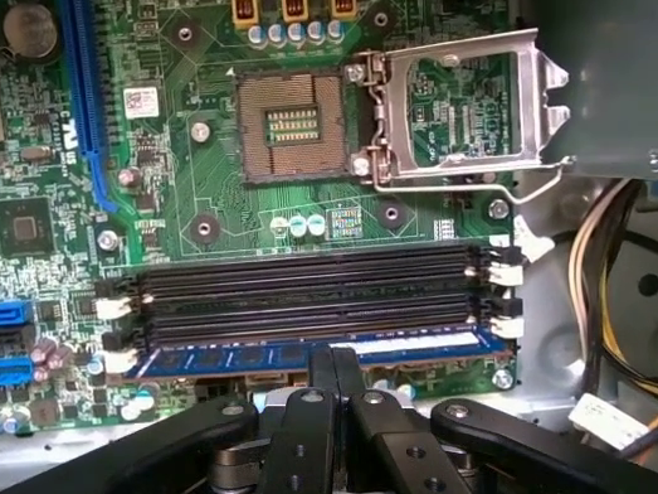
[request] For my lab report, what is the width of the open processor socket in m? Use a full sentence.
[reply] To grasp the open processor socket, the gripper must open about 0.04 metres.
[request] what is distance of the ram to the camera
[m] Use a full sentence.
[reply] From the viewpoint of this photo, the ram is 0.19 metres away.
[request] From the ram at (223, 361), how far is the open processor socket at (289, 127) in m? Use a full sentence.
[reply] The straight-line distance between the ram and the open processor socket is 0.09 metres.
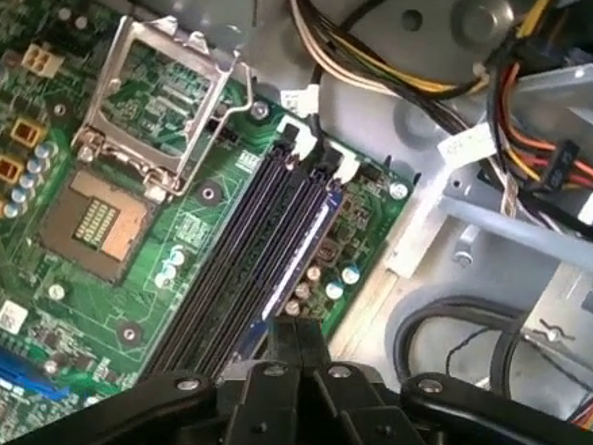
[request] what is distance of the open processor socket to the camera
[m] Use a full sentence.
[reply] From the viewpoint of this photo, the open processor socket is 0.24 metres away.
